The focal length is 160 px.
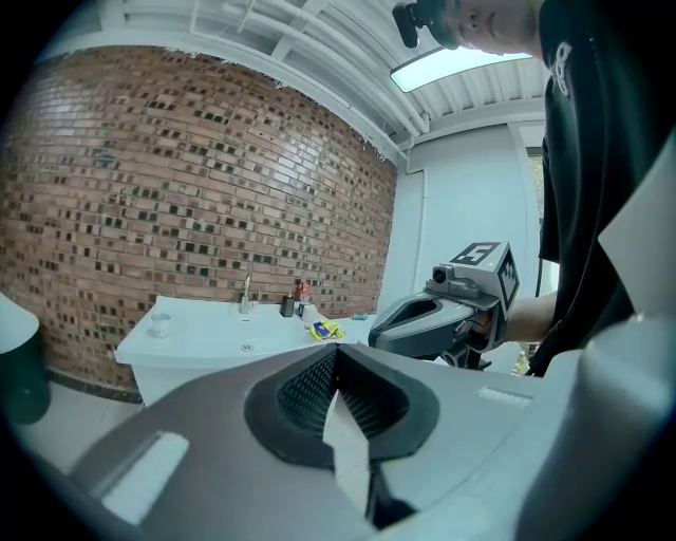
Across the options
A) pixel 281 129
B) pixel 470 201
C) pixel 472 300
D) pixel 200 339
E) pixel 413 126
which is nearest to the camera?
pixel 472 300

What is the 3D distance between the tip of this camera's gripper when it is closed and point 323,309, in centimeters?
123.5

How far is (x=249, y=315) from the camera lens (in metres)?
0.85

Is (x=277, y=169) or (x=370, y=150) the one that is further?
(x=370, y=150)

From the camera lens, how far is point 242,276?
2.895ft

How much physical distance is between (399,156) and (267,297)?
2.16 metres

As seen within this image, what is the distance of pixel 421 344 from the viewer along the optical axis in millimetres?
129

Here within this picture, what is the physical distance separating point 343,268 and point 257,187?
2.986ft

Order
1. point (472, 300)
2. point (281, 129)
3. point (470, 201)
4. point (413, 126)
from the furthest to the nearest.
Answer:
point (413, 126), point (470, 201), point (281, 129), point (472, 300)

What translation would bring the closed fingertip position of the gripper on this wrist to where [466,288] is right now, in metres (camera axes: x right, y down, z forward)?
(0.132, -0.029, 0.037)

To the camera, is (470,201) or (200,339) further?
(470,201)

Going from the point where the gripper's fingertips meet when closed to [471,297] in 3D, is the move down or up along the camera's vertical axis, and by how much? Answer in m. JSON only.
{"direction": "up", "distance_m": 0.021}

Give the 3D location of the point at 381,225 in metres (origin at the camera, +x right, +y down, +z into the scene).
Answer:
(0.461, -0.447, 1.653)

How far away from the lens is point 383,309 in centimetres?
170.2

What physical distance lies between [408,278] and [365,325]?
70.4cm

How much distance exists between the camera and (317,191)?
113.1 cm

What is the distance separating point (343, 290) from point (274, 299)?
2.035 ft

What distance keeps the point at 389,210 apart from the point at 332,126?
1043mm

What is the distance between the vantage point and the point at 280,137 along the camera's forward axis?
88.9cm

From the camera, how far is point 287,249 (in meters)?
1.05

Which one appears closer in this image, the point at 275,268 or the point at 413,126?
the point at 275,268

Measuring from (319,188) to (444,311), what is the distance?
1.21 metres

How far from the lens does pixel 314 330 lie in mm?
820

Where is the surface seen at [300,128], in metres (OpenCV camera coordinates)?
(-0.288, -1.046, 0.961)

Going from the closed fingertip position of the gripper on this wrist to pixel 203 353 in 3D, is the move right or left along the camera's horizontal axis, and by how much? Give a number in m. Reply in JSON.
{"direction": "left", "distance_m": 0.481}

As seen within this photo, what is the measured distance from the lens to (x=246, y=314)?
84.2 centimetres

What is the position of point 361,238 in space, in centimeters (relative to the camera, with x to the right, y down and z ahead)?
(21.6, -27.4, 148.3)
